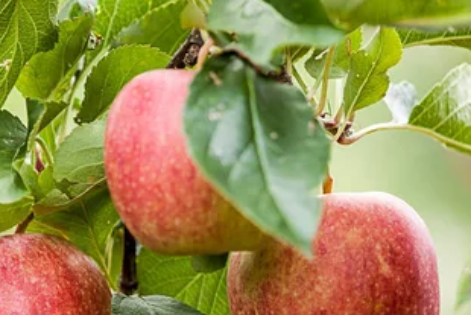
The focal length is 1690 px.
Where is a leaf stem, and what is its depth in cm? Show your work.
Location: (371, 130)
Edge pixels: (338, 140), (412, 127)
Apparent size = √((412 - 338)² + (140 - 127)²) = 75 px
Actual size ≈ 2.7 cm
Distance from the camera = focal length · actual size / apparent size = 1690 · 2.7 / 75 = 60.8 cm
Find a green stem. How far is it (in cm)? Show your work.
Location: (325, 81)
Edge pixels: (318, 114), (331, 47)
Apparent size = √((331 - 318)² + (114 - 47)²) = 68 px
Actual size ≈ 2.3 cm
Distance from the camera = focal length · actual size / apparent size = 1690 · 2.3 / 68 = 57.2 cm
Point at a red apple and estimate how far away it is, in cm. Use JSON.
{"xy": [341, 305], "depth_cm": 58.3}
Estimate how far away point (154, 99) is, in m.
0.525
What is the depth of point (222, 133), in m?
0.499
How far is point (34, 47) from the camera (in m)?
0.582
